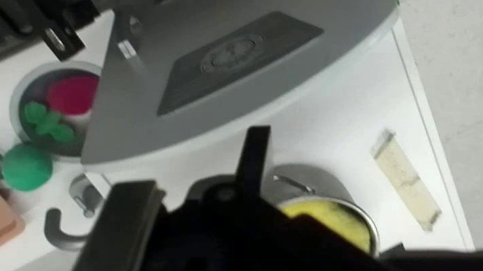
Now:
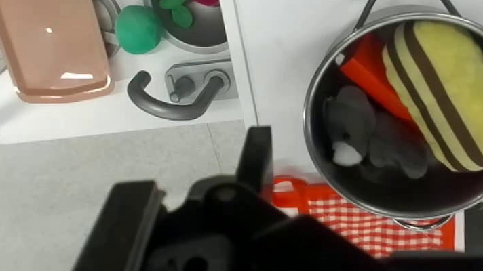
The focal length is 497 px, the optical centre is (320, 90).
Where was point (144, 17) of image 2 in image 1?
[29, 159]
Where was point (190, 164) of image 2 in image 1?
hidden
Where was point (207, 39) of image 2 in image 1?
hidden
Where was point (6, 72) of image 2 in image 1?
out of view
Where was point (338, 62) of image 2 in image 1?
hidden
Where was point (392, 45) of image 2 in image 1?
hidden
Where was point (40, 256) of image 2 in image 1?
out of view
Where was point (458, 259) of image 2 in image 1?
on the gripper
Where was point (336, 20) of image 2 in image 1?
hidden
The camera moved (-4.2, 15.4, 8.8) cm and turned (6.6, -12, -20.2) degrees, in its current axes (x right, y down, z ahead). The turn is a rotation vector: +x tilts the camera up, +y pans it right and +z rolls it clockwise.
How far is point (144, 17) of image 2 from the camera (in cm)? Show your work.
Match in image 1: (29, 159)
Lens distortion: small
Corrected for the turn = (29, 159) rotated by (-6.6, 12, 20.2) degrees = (137, 128)
Disparity in y = 128 - 17 = 111 px
Pixels from centre = 128 - 90 = 38 px
Depth = (focal length × move down - pixels from centre × move ahead) / disparity = (497 × 15.4 - 38 × 8.8) / 111 = (7653.8 - 334.4) / 111 = 7319.4 / 111 = 65.9 cm
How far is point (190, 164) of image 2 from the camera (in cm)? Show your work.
Match in image 1: hidden, so can't triangulate
Estimated depth ≈ 127.2 cm
